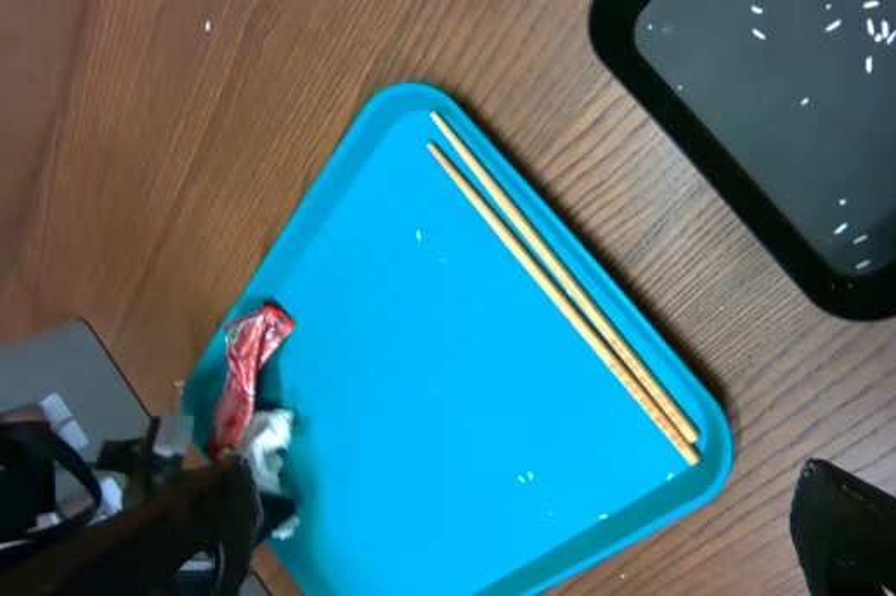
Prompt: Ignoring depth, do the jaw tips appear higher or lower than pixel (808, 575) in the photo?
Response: In the photo, the jaw tips appear higher than pixel (808, 575).

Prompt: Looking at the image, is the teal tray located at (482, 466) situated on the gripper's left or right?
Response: Should be left.

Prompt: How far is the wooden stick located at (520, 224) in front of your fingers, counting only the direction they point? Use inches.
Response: 9.4 inches along the approach axis.

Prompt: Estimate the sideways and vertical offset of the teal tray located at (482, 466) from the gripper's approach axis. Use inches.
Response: The sideways and vertical offset from the gripper's axis to the teal tray located at (482, 466) is 1.1 inches left and 8.2 inches down.

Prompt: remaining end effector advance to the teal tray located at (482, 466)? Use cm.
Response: 22.9 centimeters or so.

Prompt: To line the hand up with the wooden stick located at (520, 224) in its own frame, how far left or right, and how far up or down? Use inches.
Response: It's 0.1 inches left and 1.4 inches down in the gripper's frame.

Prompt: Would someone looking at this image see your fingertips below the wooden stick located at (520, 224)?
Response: Yes.

